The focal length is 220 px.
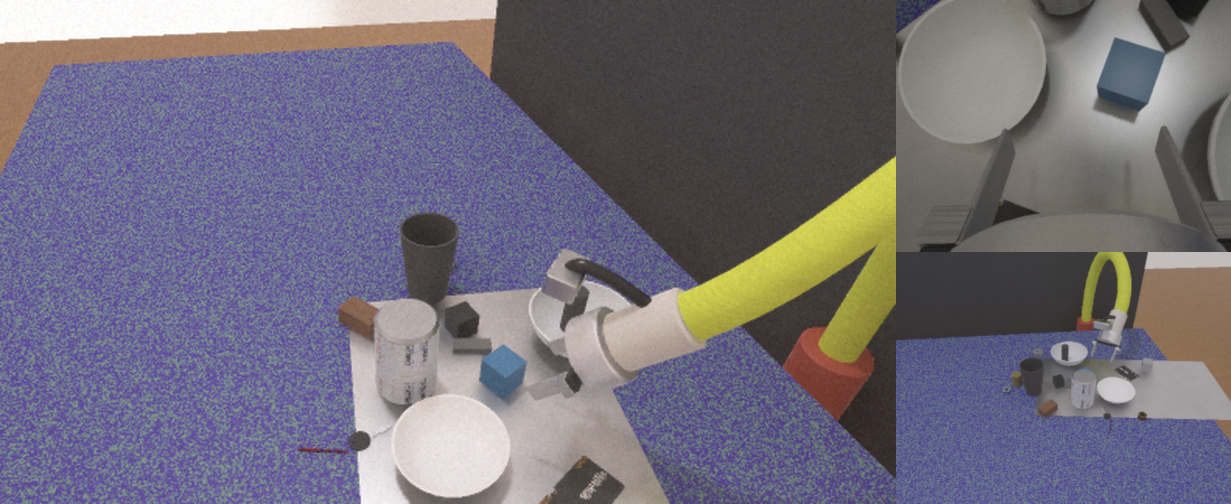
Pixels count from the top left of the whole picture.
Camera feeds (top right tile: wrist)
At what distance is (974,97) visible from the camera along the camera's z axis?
211mm

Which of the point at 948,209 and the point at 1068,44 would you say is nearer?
the point at 948,209

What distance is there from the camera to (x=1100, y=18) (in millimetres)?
198

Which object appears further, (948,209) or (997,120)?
(997,120)

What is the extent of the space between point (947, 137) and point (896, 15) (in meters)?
0.159

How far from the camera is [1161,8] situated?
0.585ft

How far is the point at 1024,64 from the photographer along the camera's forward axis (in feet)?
0.665

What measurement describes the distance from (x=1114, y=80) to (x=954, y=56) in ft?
0.514

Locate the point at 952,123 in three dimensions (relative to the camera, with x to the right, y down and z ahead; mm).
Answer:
(-95, -2, 198)

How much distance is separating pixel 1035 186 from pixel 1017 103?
0.076 metres

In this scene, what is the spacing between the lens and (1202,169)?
172 millimetres

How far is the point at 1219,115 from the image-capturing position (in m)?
0.133

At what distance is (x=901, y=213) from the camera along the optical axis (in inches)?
8.63

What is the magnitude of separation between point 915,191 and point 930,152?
0.038m

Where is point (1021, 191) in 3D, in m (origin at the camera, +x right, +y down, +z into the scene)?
(-0.037, 0.059, 0.200)

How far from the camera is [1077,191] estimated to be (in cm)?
19.0

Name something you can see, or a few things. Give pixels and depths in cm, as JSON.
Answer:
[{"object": "bowl", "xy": [971, 67], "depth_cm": 21.4}, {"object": "block", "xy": [1129, 74], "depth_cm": 15.1}]
